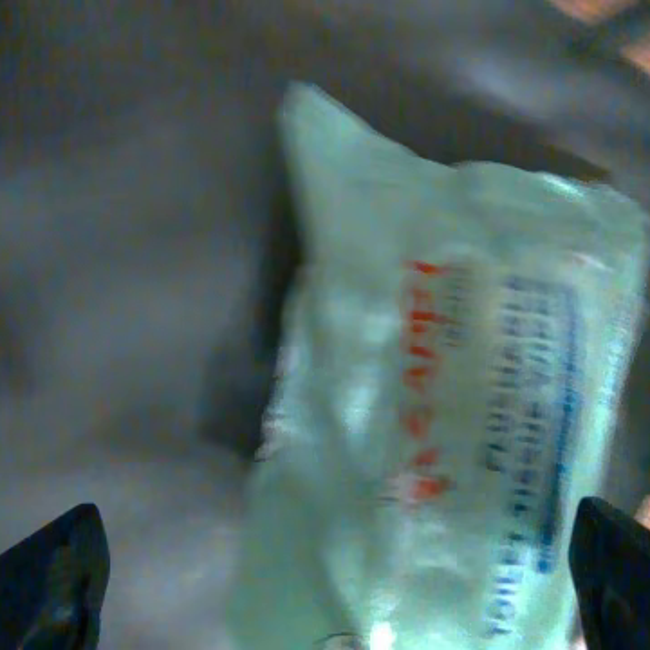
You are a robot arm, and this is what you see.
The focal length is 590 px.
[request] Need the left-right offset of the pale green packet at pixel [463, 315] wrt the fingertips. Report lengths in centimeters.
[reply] Around 2.0 centimeters right.
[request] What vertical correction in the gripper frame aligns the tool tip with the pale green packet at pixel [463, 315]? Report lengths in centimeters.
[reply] Move the gripper 3.2 centimeters up.
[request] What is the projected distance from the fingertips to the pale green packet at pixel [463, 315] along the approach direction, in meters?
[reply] 0.016 meters more.
